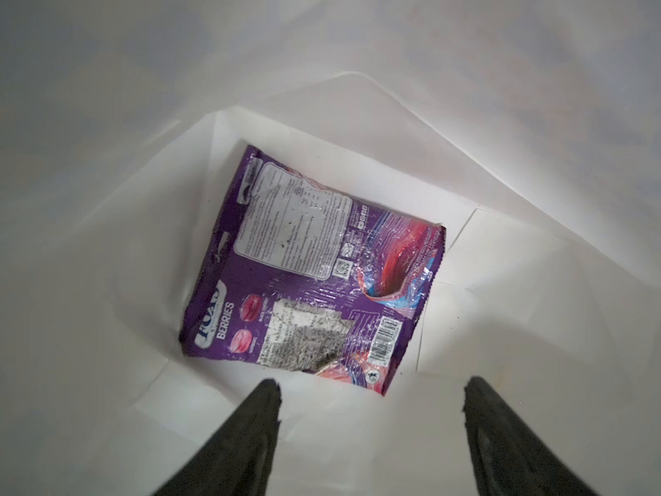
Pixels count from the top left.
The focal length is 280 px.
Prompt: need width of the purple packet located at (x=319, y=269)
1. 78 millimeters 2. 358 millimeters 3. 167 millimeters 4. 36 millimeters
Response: 3

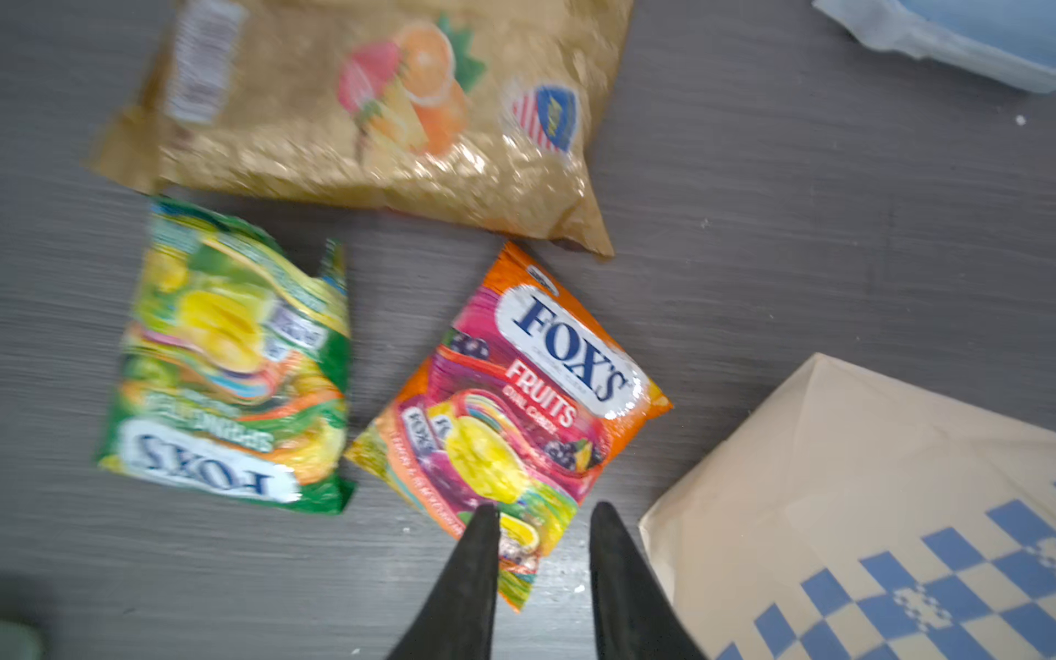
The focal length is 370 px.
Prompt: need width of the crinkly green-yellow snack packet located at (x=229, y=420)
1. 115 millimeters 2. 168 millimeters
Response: 1

